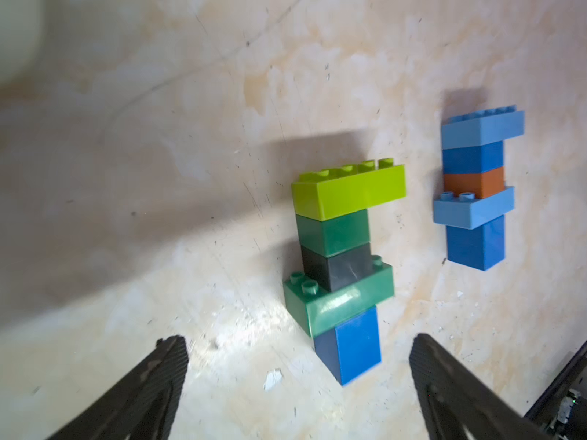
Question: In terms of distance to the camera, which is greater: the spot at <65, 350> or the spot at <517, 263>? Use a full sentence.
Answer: Ranking the spot at <65, 350> and the spot at <517, 263> by depth, the farther comes out as the spot at <517, 263>.

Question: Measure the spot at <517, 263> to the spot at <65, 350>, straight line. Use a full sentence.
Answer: The direct distance between the spot at <517, 263> and the spot at <65, 350> works out to 40.9 cm.

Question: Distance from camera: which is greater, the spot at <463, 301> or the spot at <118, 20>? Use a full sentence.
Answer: Comparing the spot at <118, 20> and the spot at <463, 301>, the more distant object is the spot at <463, 301>.

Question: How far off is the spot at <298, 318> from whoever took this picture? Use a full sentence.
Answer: From the lens, the spot at <298, 318> is about 14.4 cm away.

